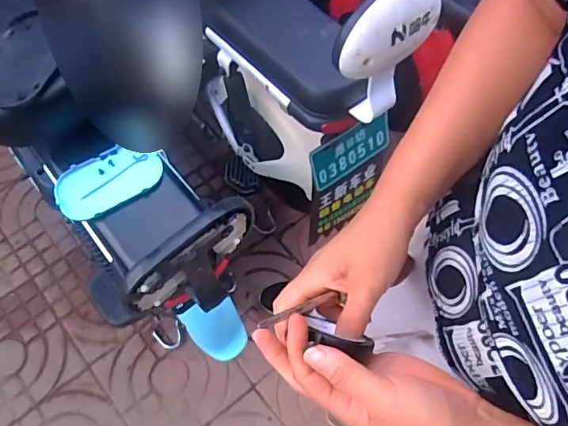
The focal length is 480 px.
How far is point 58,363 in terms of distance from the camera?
3.914ft

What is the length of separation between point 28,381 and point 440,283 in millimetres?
1148

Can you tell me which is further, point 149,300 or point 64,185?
point 64,185

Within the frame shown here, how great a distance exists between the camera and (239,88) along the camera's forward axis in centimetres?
98.7

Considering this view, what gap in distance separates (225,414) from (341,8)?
1.094m

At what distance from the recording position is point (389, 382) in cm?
30.8

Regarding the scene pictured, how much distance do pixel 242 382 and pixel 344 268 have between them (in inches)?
36.38

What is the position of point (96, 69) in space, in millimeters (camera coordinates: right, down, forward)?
(-602, -456, 1520)

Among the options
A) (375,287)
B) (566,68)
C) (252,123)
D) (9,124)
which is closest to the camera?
(566,68)

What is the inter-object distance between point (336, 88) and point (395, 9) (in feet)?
0.650

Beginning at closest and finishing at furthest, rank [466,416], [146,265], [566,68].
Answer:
[566,68]
[466,416]
[146,265]

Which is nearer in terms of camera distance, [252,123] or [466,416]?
[466,416]

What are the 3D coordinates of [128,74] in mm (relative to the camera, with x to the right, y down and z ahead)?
(-512, -450, 1566)

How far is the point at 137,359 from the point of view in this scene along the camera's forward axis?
1.219 metres

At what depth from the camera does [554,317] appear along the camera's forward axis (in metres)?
0.270

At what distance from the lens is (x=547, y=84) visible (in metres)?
0.262

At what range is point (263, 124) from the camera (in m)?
1.053

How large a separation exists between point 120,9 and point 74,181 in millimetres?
883

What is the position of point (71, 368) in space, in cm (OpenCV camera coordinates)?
(-54.7, 40.1, 118.7)

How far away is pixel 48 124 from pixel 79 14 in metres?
0.860

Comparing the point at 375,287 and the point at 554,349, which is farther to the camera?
the point at 375,287

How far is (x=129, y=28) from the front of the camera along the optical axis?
144.6cm

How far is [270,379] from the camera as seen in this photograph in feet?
3.958
